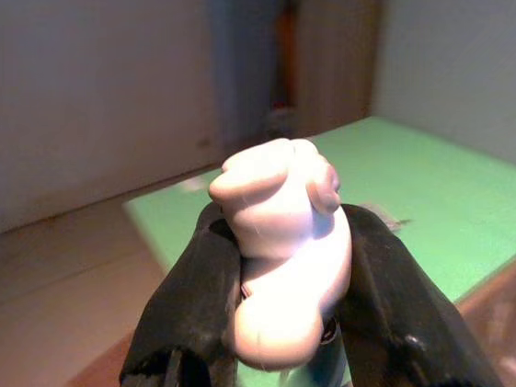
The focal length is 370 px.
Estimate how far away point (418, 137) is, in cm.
80.0
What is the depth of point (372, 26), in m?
0.809
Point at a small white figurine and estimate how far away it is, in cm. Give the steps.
Position in the image: (275, 191)
Edge pixels: (269, 141), (302, 363)
Span in pixels = sqrt((302 - 269)^2 + (363 - 141)^2) = 224 px
True span ≈ 4.3 cm
Depth = focal length * true span / span in pixels = 370 * 4.3 / 224 = 7.1 cm
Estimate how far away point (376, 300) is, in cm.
6.0
